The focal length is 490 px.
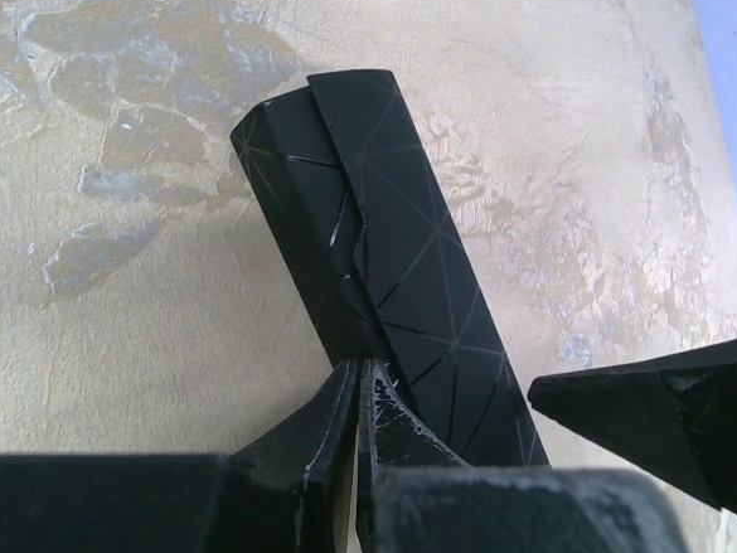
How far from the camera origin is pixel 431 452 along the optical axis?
3.10 inches

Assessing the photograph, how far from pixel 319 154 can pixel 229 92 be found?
0.05 m

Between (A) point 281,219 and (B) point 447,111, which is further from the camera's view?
(B) point 447,111

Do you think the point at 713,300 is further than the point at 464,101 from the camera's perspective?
Yes

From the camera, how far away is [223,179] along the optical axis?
160mm

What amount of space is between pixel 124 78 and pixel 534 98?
217 millimetres

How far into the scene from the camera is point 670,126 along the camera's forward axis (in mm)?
398

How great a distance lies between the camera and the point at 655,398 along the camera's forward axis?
145mm

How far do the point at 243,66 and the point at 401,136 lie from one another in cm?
6.1

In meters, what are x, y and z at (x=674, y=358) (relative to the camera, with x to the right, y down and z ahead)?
(0.094, 0.025, 0.145)

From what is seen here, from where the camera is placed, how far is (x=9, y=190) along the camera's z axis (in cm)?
12.6

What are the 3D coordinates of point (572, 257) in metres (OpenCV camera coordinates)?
(0.117, -0.011, 0.277)

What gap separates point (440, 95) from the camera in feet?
0.75

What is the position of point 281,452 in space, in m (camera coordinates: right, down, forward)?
(-0.014, 0.028, 0.078)

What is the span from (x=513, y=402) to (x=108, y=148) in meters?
0.15

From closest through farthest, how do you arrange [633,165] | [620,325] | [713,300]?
1. [620,325]
2. [633,165]
3. [713,300]

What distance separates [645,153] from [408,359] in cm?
31.2

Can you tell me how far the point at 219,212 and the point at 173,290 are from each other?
2.9 cm

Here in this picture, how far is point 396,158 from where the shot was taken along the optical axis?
157 mm

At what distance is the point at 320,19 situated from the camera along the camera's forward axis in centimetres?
19.4

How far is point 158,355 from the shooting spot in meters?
0.14

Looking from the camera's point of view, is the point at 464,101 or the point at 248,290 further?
the point at 464,101

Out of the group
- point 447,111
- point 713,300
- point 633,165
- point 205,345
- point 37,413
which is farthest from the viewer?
point 713,300
